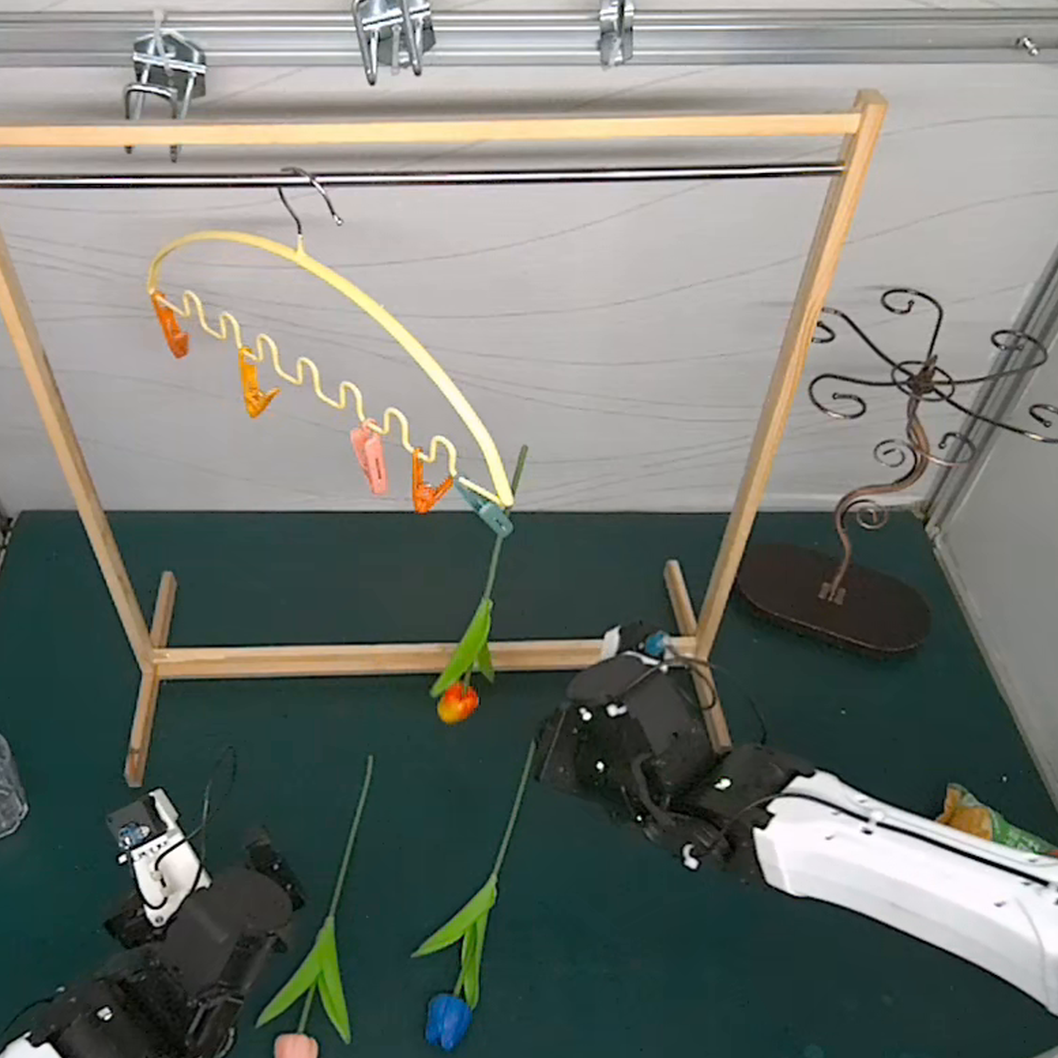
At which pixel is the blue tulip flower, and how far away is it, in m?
(450, 1015), 0.825 m
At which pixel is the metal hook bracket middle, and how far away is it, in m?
(394, 22), 0.785 m
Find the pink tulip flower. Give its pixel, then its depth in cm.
(296, 1055), 80.9 cm
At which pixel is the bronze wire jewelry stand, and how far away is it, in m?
(873, 609), 1.127 m
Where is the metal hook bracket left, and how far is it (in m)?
(170, 63), 0.804 m
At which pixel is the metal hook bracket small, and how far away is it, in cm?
(614, 30), 80.8 cm
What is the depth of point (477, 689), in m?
0.962
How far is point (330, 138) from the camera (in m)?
0.647
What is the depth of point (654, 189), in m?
0.955
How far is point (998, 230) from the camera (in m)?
0.996
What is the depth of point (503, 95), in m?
0.886
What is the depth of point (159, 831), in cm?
71.0
